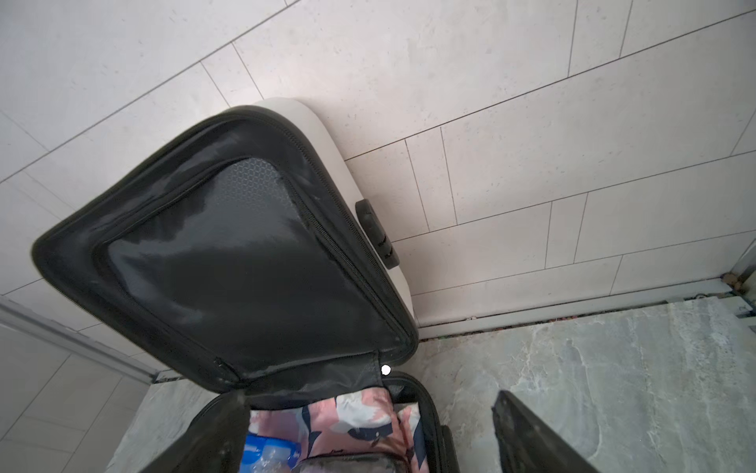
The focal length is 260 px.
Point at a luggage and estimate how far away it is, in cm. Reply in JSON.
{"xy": [232, 258], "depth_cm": 30.3}
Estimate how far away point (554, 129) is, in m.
0.27
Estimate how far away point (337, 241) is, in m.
0.26
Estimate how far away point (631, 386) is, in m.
0.34
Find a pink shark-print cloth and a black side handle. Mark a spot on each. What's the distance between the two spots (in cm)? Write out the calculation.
Pink shark-print cloth: pixel (345, 424), depth ≈ 35.7 cm
Black side handle: pixel (366, 214), depth ≈ 25.7 cm
Offset in the image plane ≈ 25.0 cm
Depth offset = 35.7 - 25.7 = 10.0 cm
Total distance = √(offset in the image plane² + depth offset²) = √(25.0² + 10.0²) = 26.9 cm
